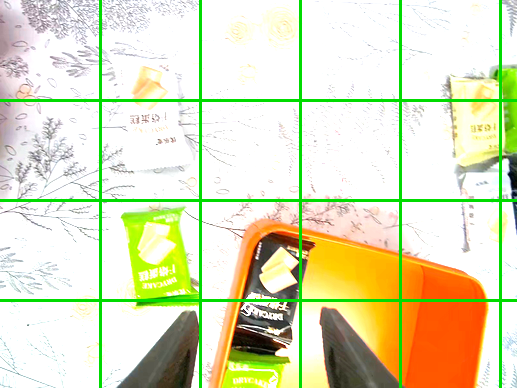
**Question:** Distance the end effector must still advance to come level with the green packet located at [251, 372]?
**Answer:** It's 1.1 in.

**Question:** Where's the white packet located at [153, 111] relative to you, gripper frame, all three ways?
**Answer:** The white packet located at [153, 111] is 3.2 in left, 2.5 in up and 5.0 in forward.

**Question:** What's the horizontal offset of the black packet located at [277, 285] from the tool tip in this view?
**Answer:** Approximately 0.7 in right.

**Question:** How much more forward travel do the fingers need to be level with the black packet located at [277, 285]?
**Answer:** The black packet located at [277, 285]: 2.3 in.

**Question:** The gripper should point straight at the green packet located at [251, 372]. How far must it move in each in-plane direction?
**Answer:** About 0.1 in left and 3.9 in down.

